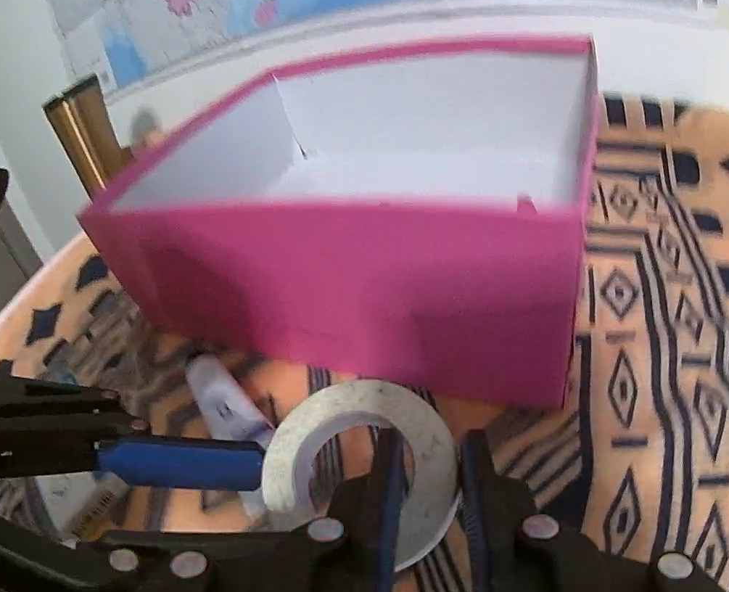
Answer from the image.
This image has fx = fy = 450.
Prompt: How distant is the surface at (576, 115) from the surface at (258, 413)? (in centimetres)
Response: roughly 30.1cm

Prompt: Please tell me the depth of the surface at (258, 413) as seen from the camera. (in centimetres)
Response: Somewhere near 20.8cm.

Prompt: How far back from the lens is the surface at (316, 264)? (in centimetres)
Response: Roughly 17.4cm.

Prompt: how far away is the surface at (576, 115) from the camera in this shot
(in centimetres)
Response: The depth is 29.6cm.

